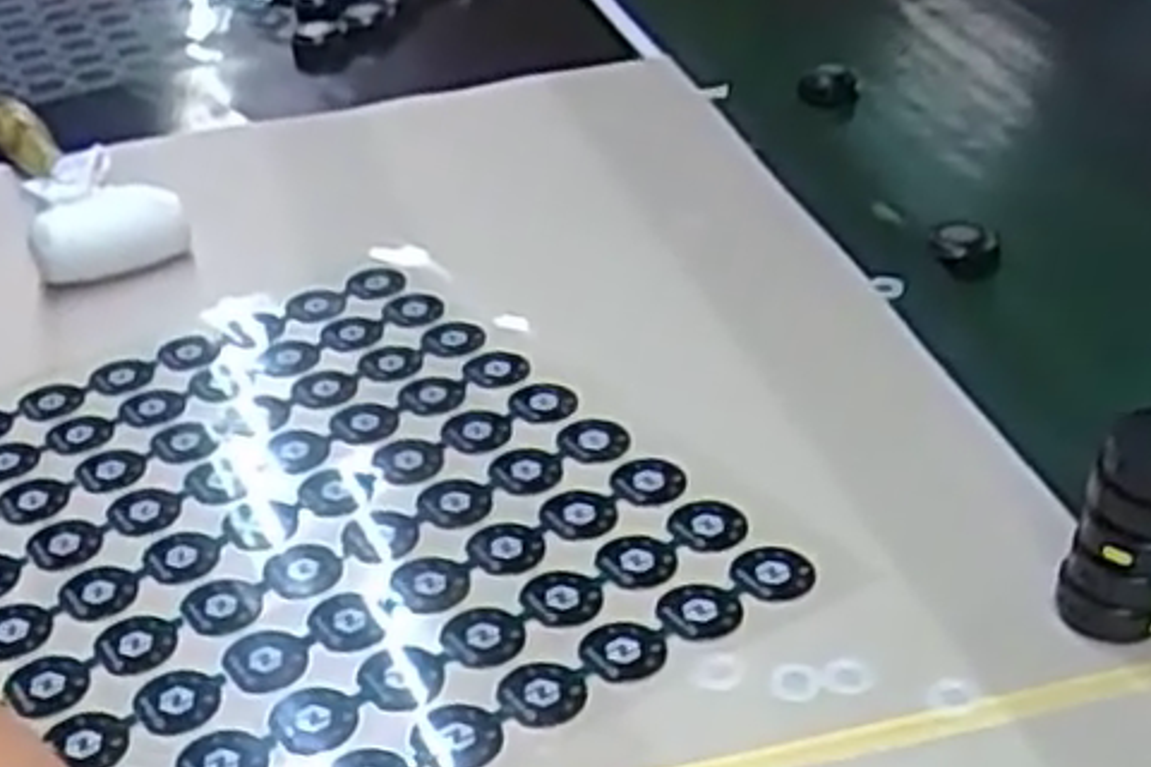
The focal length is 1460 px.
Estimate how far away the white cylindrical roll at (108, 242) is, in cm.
61.3
